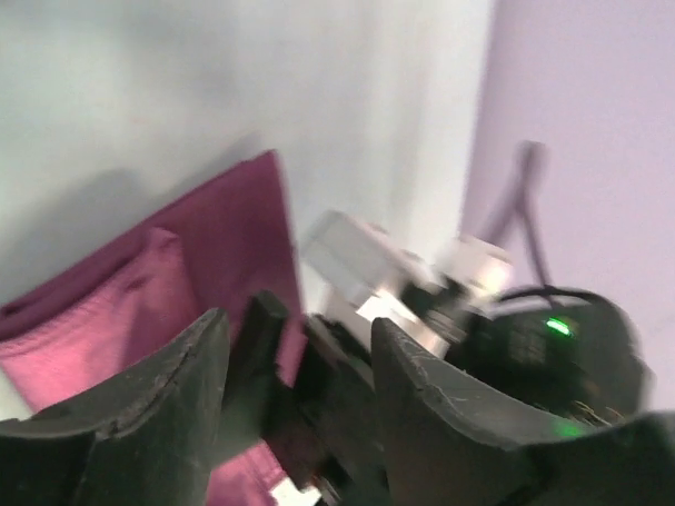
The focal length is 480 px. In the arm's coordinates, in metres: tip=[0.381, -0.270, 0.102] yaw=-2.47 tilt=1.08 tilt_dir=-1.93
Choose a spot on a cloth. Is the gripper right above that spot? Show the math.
Cloth: at (207, 253)
Going straight down, the gripper lands at: (120, 269)
Offset right in the image ~ 0.053 m
Offset up in the image ~ -0.011 m, ignoring height (the point only appears above the landing spot because of the viewpoint)
Image right, in the arm's axes = (cos(yaw), sin(yaw)) = (cos(-2.47), sin(-2.47)) = (-0.783, -0.622)
Image up, in the arm's axes = (-sin(yaw), cos(yaw)) = (0.622, -0.783)
Move = offset right * image right + offset up * image up = 0.053 * (-0.783, -0.622) + (-0.011) * (0.622, -0.783) = (-0.048, -0.024) m
Target = tip + move = (0.381, -0.270) + (-0.048, -0.024) = (0.333, -0.294) m
Distance to move = sqrt((-0.048)**2 + (-0.024)**2) = 0.054 m
Lined up (within 0.02 m)? 0.054 >= 0.02, so no
